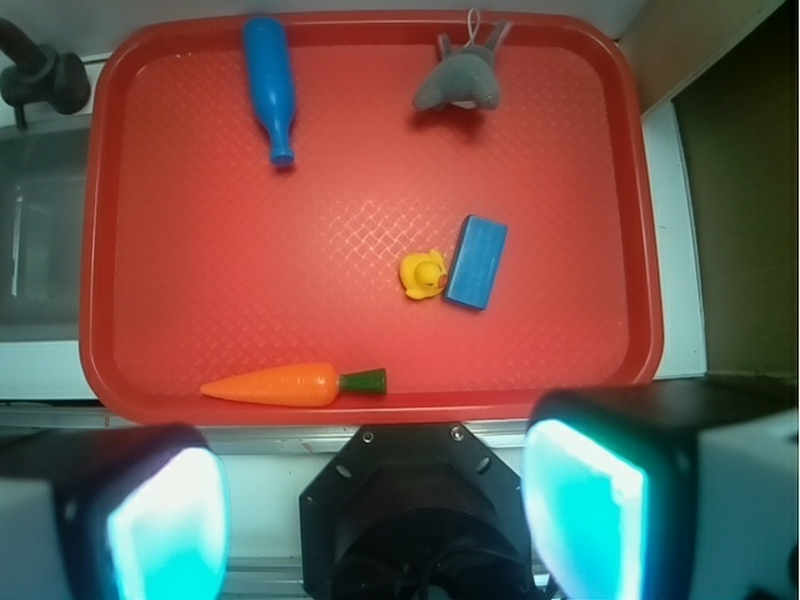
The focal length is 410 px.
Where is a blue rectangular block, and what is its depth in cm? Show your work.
Location: (476, 263)
Edges: (463, 305), (488, 220)
Apparent span = √((488 - 463)² + (305 - 220)²) = 89 px
Actual span ≈ 6.3 cm
Depth = focal length × actual span / apparent span = 410 × 6.3 / 89 = 29.0 cm
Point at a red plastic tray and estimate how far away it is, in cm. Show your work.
Location: (150, 374)
Edges: (83, 222), (652, 214)
Apparent span = √((652 - 83)² + (222 - 214)²) = 569 px
Actual span ≈ 42.0 cm
Depth = focal length × actual span / apparent span = 410 × 42.0 / 569 = 30.3 cm
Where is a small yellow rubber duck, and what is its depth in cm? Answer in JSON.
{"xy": [425, 274], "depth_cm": 27.8}
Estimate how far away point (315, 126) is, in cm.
31.2
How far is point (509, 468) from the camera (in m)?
0.271
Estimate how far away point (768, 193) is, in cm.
24.5
